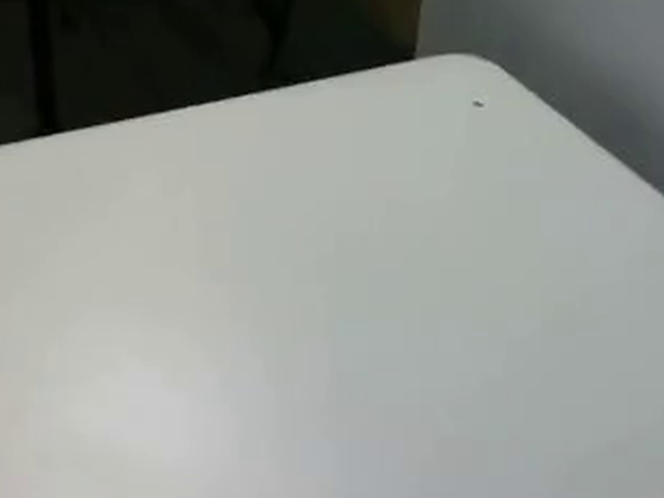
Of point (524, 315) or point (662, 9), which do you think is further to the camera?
point (662, 9)

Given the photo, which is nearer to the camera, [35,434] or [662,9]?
[35,434]

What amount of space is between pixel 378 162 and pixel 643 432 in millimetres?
312

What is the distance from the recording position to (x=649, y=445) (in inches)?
28.93

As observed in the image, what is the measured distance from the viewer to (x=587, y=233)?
2.981 ft

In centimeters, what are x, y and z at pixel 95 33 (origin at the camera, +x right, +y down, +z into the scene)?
(-49.2, -45.0, 283.5)

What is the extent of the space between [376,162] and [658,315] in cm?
24.2

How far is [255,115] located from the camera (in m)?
1.003

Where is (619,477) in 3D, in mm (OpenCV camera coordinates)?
(159, 126, 712)

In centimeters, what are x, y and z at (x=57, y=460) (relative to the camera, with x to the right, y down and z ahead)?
(-14.4, 11.2, 69.5)

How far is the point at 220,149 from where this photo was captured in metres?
0.959

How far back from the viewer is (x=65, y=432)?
2.341ft

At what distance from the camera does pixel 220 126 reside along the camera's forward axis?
3.240 feet

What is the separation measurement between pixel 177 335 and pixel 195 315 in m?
0.021

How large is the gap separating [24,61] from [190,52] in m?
0.349

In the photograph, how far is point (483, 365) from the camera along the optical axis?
0.783m

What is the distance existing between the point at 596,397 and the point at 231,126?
0.366 m

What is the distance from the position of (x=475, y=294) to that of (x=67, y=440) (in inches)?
10.97

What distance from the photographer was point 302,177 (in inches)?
36.94

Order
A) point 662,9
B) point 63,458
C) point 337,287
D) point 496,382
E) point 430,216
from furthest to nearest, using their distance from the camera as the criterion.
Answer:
point 662,9
point 430,216
point 337,287
point 496,382
point 63,458

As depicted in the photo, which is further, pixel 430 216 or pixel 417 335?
pixel 430 216

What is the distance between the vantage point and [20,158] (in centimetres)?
92.9

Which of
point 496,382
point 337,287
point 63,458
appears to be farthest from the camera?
point 337,287
